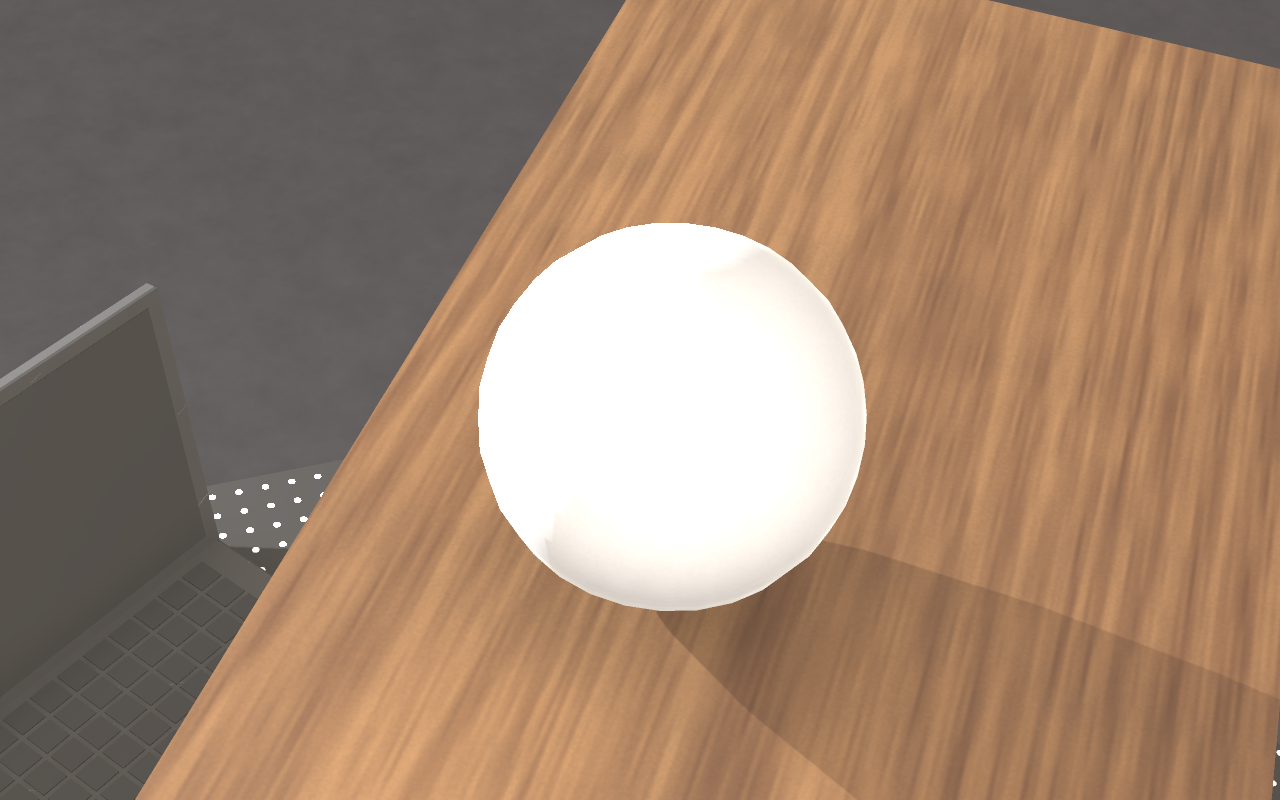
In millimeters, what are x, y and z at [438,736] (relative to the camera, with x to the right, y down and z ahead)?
(-34, 56, 319)

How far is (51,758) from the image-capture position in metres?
1.029

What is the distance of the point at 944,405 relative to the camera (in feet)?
1.272

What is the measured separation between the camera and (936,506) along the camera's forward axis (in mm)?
367

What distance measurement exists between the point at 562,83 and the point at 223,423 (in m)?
0.888

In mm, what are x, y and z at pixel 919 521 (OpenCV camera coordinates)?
(53, 23, 364)

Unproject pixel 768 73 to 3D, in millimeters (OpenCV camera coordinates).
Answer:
(31, -80, 468)

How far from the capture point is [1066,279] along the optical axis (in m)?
0.420

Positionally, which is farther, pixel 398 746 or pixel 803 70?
pixel 803 70

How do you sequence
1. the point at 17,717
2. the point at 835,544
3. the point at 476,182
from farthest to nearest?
the point at 476,182 > the point at 17,717 > the point at 835,544

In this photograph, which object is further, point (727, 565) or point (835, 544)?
point (835, 544)

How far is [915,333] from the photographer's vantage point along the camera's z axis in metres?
0.403

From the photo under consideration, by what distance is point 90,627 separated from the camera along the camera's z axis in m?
1.085

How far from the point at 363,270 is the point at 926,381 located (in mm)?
2300

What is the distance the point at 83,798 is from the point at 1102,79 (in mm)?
732

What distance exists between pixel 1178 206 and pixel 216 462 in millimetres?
2029

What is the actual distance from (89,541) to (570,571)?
2.622 feet

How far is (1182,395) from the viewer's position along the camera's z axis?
396mm

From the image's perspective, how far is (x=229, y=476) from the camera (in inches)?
92.39

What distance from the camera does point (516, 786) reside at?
31.4cm

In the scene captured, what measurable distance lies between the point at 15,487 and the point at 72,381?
0.204 feet

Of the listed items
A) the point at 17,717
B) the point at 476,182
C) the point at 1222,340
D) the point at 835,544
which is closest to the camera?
the point at 835,544
